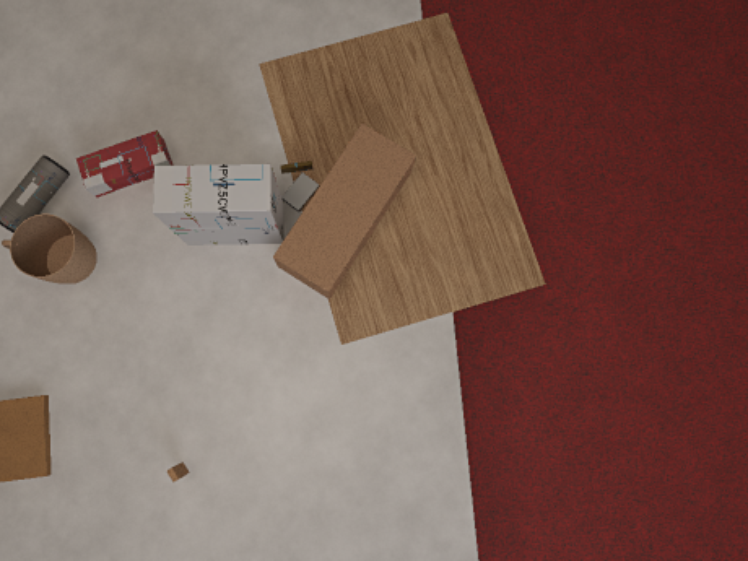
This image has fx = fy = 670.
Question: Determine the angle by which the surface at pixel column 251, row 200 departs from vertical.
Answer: 90°

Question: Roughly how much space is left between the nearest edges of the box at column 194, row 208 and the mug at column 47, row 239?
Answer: 14.6 cm

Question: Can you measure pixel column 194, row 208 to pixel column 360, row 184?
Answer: 27.1 cm

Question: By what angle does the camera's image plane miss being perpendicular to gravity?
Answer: 9°

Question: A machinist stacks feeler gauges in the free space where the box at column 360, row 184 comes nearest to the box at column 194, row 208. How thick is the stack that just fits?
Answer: 1.4 cm

